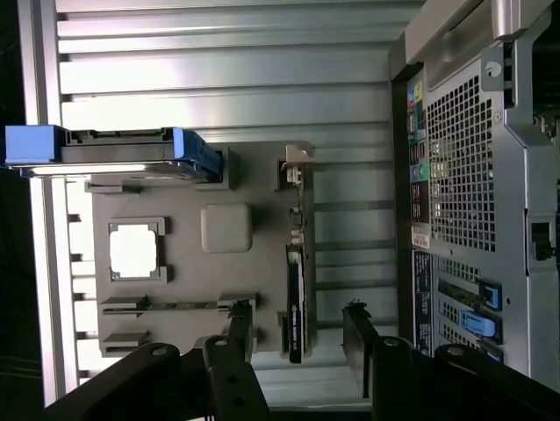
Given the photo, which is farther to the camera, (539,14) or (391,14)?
(391,14)

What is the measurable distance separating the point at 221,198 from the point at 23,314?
1.267 metres

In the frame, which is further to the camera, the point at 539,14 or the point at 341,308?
the point at 341,308

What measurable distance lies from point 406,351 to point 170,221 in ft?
0.921

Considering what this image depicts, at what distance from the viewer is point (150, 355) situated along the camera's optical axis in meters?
0.095

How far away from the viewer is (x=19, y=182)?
119.1 centimetres

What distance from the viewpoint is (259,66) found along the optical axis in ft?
1.123

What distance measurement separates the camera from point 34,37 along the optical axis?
1.126ft

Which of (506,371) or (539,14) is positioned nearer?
(506,371)

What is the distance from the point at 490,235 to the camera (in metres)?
0.210

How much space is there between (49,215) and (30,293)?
1.106 metres

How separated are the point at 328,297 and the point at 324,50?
9.67 inches

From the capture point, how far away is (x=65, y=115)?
1.130ft

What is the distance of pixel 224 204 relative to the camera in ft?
0.661

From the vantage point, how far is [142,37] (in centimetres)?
34.2

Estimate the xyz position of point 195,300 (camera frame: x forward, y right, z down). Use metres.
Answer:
(0.340, -0.084, 0.089)

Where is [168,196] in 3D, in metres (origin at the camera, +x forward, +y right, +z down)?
(0.338, -0.109, -0.014)

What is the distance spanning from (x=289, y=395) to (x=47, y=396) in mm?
248

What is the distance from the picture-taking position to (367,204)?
0.345 meters

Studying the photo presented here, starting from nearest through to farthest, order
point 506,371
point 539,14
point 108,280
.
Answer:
point 506,371 → point 539,14 → point 108,280

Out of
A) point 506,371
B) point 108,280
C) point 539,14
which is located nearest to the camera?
point 506,371

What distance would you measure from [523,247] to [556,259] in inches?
0.71

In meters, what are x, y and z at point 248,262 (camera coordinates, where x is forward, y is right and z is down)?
(0.341, -0.031, 0.051)
